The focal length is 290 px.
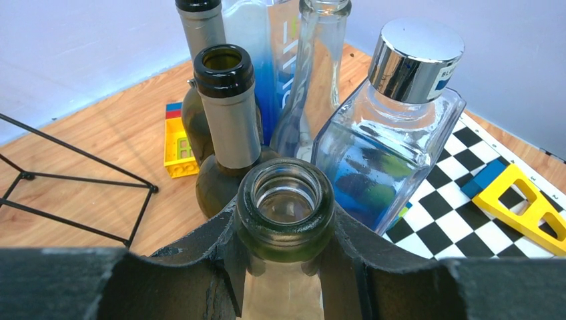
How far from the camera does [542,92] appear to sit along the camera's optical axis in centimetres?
50.1

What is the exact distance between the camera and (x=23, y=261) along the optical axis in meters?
0.034

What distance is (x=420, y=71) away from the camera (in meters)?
0.110

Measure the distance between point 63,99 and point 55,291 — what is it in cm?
62.7

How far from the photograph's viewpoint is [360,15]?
0.678 m

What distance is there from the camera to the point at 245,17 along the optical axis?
223mm

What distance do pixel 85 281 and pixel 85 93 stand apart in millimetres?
633

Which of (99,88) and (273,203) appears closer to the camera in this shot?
(273,203)

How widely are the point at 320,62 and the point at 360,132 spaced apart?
0.080 meters

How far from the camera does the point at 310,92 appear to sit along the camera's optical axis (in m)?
0.214

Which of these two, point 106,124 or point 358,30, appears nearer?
point 106,124

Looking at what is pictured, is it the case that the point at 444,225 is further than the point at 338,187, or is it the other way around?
the point at 444,225

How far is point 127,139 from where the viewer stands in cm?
47.9

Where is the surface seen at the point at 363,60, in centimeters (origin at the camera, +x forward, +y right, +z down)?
(62.7, 16.4, -22.3)

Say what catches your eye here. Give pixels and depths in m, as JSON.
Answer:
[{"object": "yellow brick", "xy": [177, 143], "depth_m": 0.452}]

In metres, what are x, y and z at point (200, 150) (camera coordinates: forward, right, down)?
(0.261, -0.079, -0.011)

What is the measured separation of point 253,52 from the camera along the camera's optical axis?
0.244 meters

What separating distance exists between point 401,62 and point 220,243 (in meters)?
0.092
